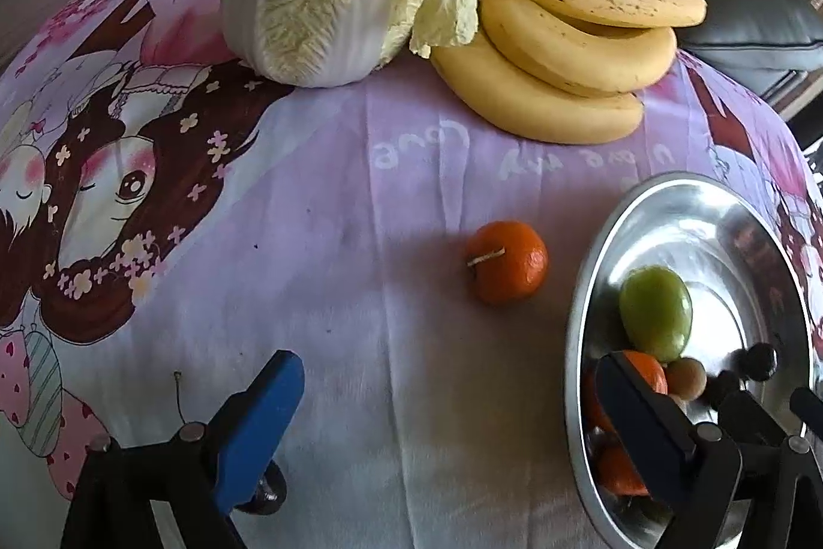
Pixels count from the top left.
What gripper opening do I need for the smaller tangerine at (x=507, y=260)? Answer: Approx. 3 cm
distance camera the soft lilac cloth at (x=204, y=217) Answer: Approx. 15 cm
